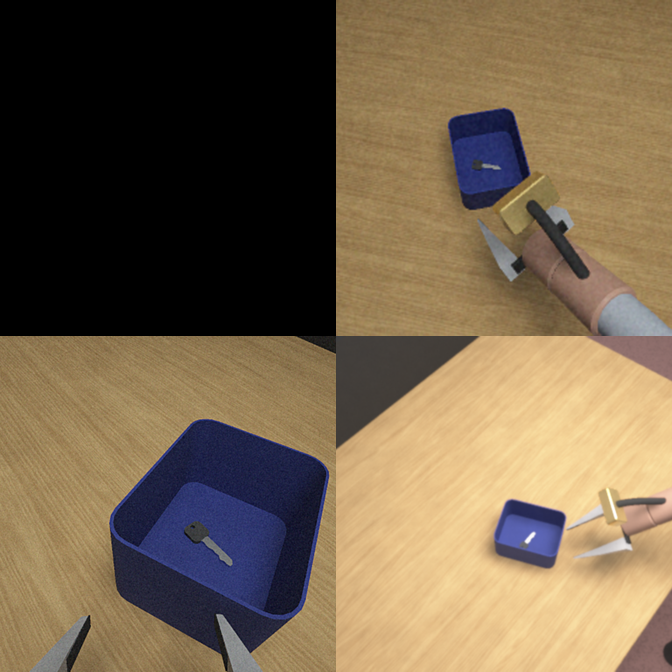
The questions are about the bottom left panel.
Please compute the straight-line distance between the key seen at (203, 537) and the bin seen at (239, 514). A rough figure will do.
2 inches
From this vantage point, how far off is the key seen at (203, 537)? A rough figure will do.
10 inches
The point at (322, 591) is how far from the point at (105, 556)? A rough figure will do.
7 inches
The bin seen at (239, 514) — depth? A rough figure will do.
11 inches
Which of the point at (56, 630) and the point at (322, 591) is at the front, depth-wise?
the point at (56, 630)
Let me know the depth of the point at (206, 642). A rough figure will do.
7 inches
